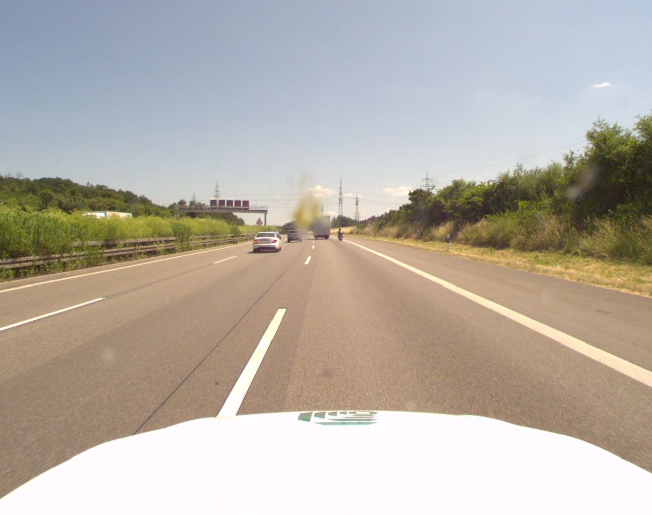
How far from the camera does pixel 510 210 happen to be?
115 feet

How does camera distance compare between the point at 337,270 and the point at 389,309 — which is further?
the point at 337,270

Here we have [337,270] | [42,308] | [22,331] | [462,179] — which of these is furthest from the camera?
[462,179]

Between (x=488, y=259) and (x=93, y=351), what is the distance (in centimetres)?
1906

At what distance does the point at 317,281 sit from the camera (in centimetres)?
1421

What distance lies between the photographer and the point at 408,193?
6285cm

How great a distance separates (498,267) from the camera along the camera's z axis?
59.3 ft

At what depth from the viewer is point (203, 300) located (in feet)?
35.7

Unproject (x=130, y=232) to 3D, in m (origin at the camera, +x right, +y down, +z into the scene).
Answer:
(-10.19, -1.33, 25.68)

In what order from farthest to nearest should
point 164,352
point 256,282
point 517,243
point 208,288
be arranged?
point 517,243 → point 256,282 → point 208,288 → point 164,352

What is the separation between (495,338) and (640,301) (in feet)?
15.4

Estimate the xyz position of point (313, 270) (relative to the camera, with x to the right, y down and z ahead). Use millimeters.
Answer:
(-452, 435, 18351)

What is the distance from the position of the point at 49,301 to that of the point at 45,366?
6487 mm

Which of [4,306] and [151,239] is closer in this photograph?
[4,306]

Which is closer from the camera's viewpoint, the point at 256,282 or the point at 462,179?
the point at 256,282

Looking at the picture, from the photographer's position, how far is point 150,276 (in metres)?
17.7

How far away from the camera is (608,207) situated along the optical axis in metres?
21.8

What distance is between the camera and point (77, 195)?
7283 centimetres

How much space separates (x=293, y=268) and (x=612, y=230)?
12025mm

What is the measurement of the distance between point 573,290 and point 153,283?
38.4ft

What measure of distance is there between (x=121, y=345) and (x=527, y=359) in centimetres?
521

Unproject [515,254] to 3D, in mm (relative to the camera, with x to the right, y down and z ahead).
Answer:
(9337, -154, 23977)

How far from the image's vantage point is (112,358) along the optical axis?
239 inches
